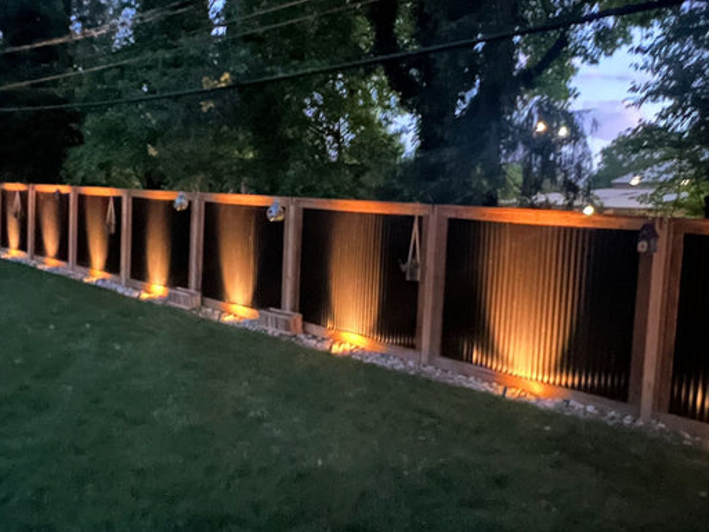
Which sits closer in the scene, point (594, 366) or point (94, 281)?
point (594, 366)

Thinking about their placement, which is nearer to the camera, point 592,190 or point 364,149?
point 592,190

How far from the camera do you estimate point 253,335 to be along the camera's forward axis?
866cm

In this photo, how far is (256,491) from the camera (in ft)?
12.7

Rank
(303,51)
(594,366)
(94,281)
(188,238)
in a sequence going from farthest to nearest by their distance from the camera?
1. (303,51)
2. (94,281)
3. (188,238)
4. (594,366)

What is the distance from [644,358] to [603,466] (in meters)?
1.26

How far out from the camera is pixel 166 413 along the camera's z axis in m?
5.34

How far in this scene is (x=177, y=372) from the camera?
6.66m

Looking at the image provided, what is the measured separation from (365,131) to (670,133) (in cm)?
842

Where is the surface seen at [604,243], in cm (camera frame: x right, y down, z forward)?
(219, -19, 546)

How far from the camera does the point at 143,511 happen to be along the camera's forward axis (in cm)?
361

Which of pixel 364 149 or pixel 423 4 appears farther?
pixel 364 149

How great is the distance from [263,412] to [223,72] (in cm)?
1188

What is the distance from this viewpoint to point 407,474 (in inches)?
162

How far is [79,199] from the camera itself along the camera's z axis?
1454 cm

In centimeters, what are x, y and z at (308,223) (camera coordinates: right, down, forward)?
(-62, -60, 893)

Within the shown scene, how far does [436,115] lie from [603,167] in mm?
3516

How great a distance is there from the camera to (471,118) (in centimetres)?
1176

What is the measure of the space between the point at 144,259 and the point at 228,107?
524 cm

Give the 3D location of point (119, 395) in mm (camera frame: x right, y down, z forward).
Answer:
(-2079, 1154, 5832)

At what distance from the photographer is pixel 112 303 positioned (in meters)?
10.7

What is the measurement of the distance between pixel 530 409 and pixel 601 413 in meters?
0.61

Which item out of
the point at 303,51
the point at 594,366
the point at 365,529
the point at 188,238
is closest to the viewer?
the point at 365,529
